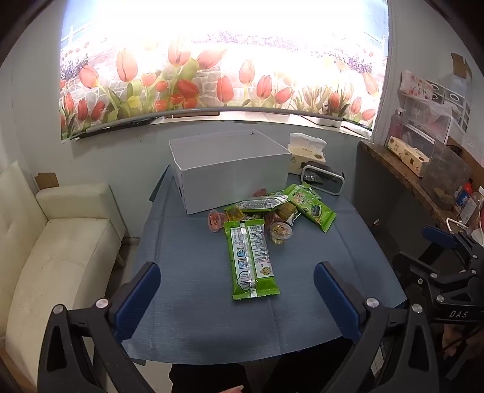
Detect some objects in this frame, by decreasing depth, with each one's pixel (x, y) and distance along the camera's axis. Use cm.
- beige tissue box: [300, 156], 56.0 cm
- small jelly cup: [262, 192], 46.5 cm
- green snack packet: [306, 201], 45.8 cm
- small jelly cup: [216, 220], 39.2 cm
- white cardboard box: [216, 170], 38.8 cm
- green snack packet: [267, 203], 37.4 cm
- small jelly cup: [279, 232], 36.8 cm
- green snack packet: [252, 274], 30.0 cm

